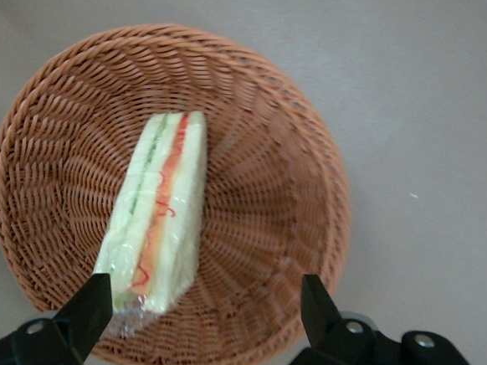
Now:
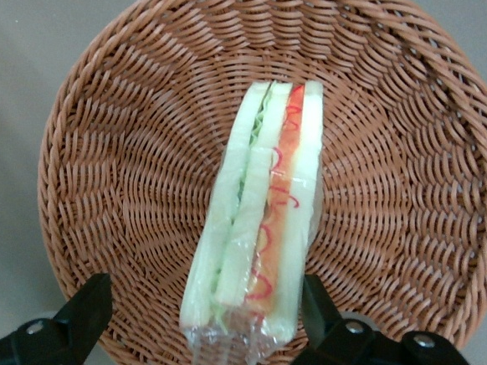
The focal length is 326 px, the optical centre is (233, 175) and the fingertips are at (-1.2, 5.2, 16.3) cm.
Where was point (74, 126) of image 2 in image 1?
[15, 161]
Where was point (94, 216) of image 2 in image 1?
[45, 230]
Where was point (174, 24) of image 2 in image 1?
[82, 75]
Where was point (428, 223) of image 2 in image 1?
[304, 213]
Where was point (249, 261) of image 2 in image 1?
[134, 259]
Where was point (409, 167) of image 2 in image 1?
[288, 169]
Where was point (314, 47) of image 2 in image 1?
[199, 81]
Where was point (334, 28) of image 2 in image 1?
[208, 68]
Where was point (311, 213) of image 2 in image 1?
[185, 219]
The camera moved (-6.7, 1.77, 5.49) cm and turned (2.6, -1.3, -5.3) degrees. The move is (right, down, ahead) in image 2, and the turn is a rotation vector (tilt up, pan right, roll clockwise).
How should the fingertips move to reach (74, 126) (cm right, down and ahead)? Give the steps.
Match in image 1: (15, 161)
Lens distortion: small
Without the rotation = (15, 161) rotated by (-2.6, 1.3, 5.3) degrees = (28, 156)
Parallax in x = 28 - 74 = -46 px
Pixels from centre = 28 - 233 = -205 px
Depth = (focal length * move right - pixels from centre * move ahead) / parallax = (326 * (-6.7) - (-205) * 5.49) / (-46) = (-2184.2 - (-1125.45)) / (-46) = -1058.75 / (-46) = 23.0 cm
Right of the camera = (x - centre x) * depth / focal length = (74 - 233) * 23.0 / 326 = -11.2 cm
Down from the camera = (y - centre y) * depth / focal length = (126 - 175) * 23.0 / 326 = -3.5 cm
Offset = (right, down, depth) - fingertips = (-11.2, -3.5, 23.0) - (-1.2, 5.2, 16.3) = (-10.0, -8.7, 6.7) cm
Between the fingers? no
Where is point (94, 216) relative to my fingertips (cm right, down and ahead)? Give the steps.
Match in image 1: (45, 230)
Lens distortion: small
Without the rotation = (45, 230) rotated by (-2.6, 1.3, 5.3) degrees = (48, 227)
Parallax in x = 48 - 94 = -46 px
Pixels from centre = 48 - 233 = -185 px
Depth = (focal length * move right - pixels from centre * move ahead) / parallax = (326 * (-6.7) - (-185) * 5.49) / (-46) = (-2184.2 - (-1015.65)) / (-46) = -1168.55 / (-46) = 25.4 cm
Right of the camera = (x - centre x) * depth / focal length = (94 - 233) * 25.4 / 326 = -10.8 cm
Down from the camera = (y - centre y) * depth / focal length = (216 - 175) * 25.4 / 326 = 3.2 cm
Offset = (right, down, depth) - fingertips = (-10.8, 3.2, 25.4) - (-1.2, 5.2, 16.3) = (-9.6, -2.0, 9.1) cm
Between the fingers? no
